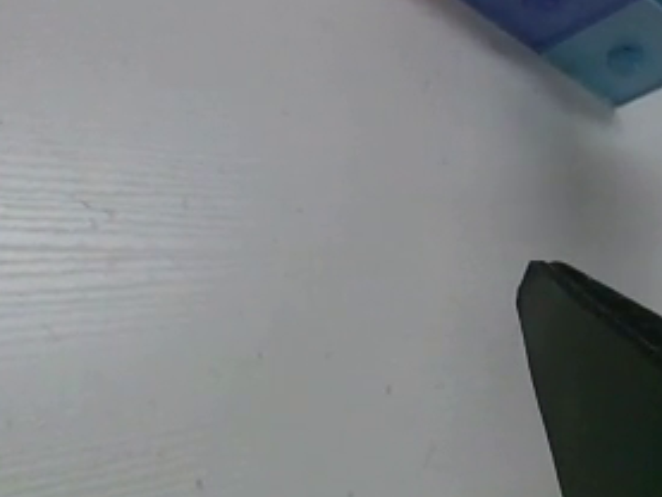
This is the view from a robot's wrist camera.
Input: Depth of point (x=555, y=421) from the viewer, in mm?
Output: It's about 138 millimetres away.
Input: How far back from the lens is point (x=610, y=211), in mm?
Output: 566 millimetres, roughly.
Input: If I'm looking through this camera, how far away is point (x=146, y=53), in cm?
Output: Roughly 38.5 centimetres.
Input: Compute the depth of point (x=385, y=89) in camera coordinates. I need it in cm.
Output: Somewhere near 47.2 centimetres.
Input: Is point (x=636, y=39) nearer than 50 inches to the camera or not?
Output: yes
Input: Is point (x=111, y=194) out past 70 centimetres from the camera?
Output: no
